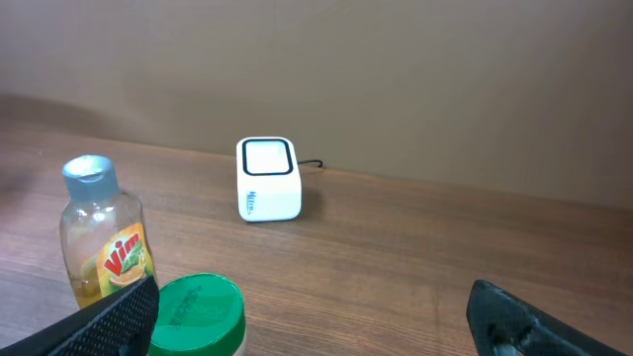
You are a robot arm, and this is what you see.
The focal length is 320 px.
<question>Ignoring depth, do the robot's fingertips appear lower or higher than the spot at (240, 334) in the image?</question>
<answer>higher</answer>
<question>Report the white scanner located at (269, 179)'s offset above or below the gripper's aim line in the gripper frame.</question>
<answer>118 millimeters down</answer>
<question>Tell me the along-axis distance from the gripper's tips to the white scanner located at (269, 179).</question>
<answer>333 millimeters</answer>
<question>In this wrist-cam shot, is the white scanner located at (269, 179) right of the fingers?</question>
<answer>nope</answer>
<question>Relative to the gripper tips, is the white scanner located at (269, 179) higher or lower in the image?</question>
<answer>higher</answer>
